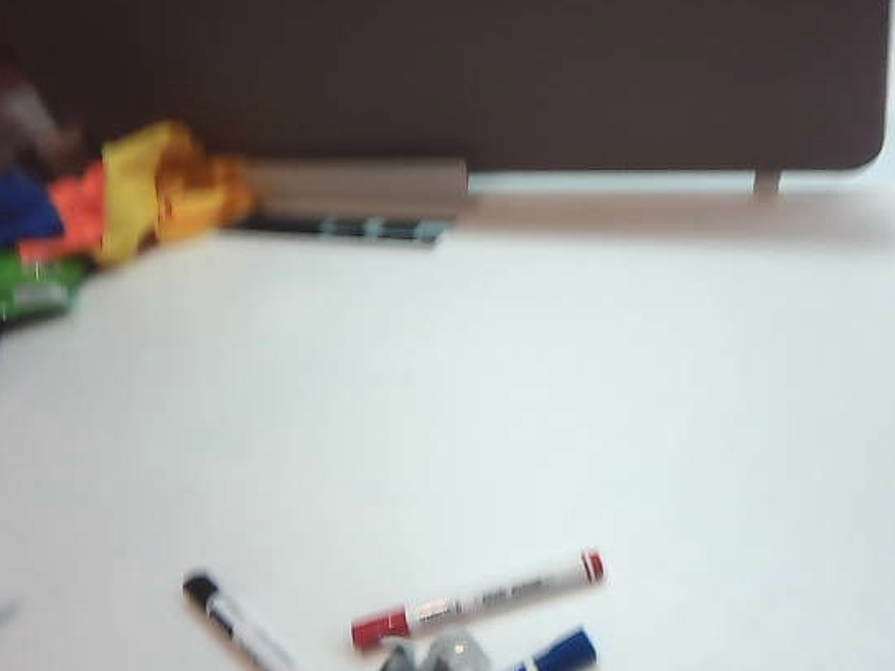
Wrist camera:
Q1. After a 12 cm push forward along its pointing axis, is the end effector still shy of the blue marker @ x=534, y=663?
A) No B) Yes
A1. B)

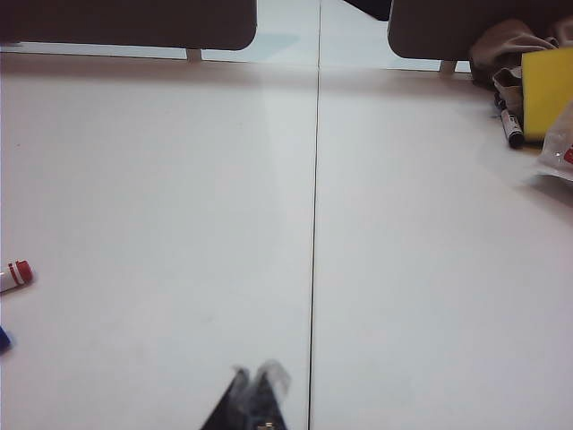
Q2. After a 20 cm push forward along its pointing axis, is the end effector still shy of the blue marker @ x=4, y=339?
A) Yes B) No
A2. B)

